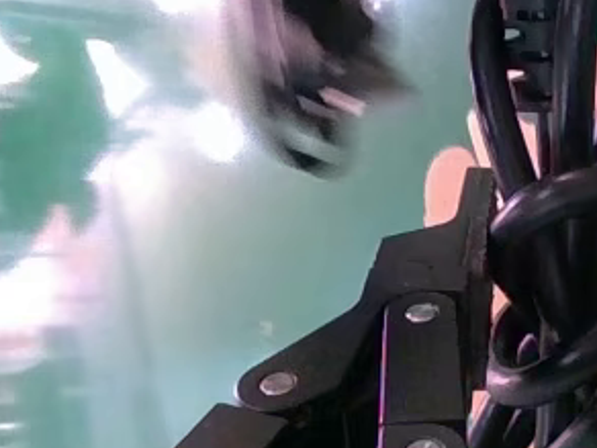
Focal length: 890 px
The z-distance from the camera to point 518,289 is 0.14 metres.
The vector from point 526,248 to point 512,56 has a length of 0.04 metres.
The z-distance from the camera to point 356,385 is 0.12 metres.
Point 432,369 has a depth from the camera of 0.11 metres.
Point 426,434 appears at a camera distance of 0.10 metres.
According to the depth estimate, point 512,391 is 0.14 metres from the camera.
